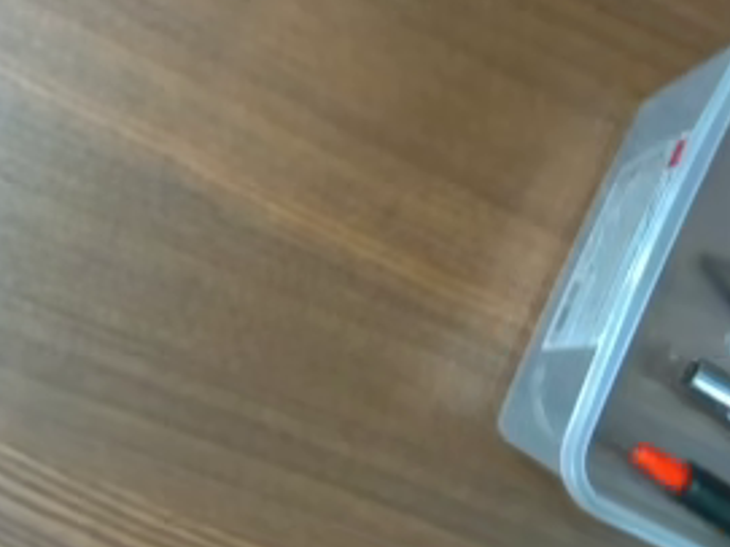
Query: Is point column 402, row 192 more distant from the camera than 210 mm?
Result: Yes.
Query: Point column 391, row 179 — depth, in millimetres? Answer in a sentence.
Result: It's 360 mm away.
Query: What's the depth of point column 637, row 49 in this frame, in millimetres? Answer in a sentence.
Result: Point column 637, row 49 sits about 384 mm away.
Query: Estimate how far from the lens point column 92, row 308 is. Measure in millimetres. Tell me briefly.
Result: Roughly 335 mm.
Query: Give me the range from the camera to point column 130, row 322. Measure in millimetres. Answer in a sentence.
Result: I'd say 337 mm.
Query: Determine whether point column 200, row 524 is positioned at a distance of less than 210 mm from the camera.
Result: No.
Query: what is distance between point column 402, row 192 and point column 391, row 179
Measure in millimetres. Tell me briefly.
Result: ~7 mm
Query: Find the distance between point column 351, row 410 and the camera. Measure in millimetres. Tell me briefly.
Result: Close to 352 mm.
